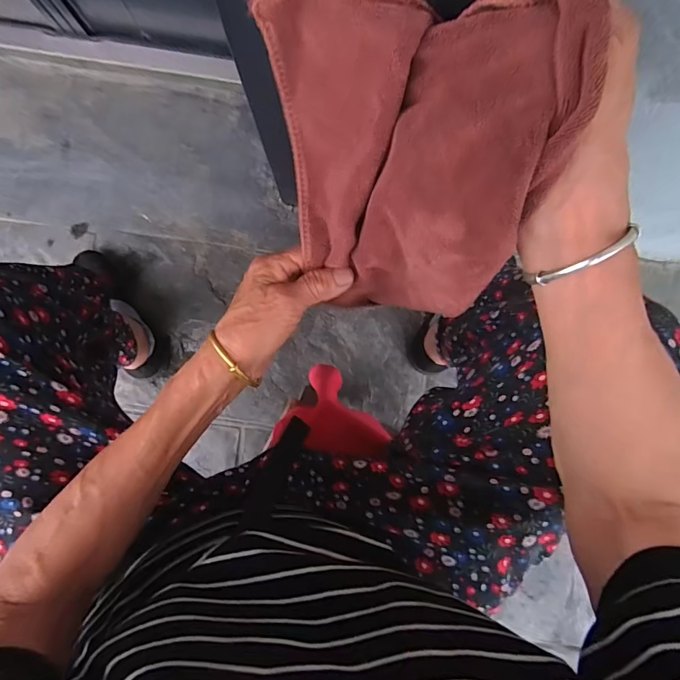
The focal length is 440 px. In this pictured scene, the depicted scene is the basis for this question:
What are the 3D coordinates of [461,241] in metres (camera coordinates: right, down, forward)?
(0.069, -0.056, 0.252)

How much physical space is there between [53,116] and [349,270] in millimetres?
697

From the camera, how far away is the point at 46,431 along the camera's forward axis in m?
0.336

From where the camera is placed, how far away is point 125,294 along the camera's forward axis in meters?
0.740

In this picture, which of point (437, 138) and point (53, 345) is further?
point (53, 345)

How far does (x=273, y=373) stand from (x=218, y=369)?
1.470 feet

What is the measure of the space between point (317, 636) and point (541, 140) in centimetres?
27.8

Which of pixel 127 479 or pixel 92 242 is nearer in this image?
pixel 127 479

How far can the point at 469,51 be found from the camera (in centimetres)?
20.9

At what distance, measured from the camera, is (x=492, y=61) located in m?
0.206

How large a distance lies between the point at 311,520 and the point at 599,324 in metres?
0.253

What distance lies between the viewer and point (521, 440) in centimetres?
33.1

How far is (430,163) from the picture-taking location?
236 millimetres

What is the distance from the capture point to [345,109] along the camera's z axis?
25.6 cm

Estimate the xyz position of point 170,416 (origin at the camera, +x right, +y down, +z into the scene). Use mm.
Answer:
(-117, 52, 294)

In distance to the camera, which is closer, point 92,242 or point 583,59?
point 583,59

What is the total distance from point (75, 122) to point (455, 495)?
0.805 meters

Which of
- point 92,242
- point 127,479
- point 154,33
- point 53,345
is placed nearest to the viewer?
point 127,479

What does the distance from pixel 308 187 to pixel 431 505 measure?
0.853ft

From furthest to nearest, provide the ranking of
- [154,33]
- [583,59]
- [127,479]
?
[154,33], [127,479], [583,59]

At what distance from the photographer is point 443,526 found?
0.348 metres

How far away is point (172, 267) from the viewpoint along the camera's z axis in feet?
2.464

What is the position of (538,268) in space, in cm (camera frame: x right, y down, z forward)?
(11.1, -4.0, 25.2)
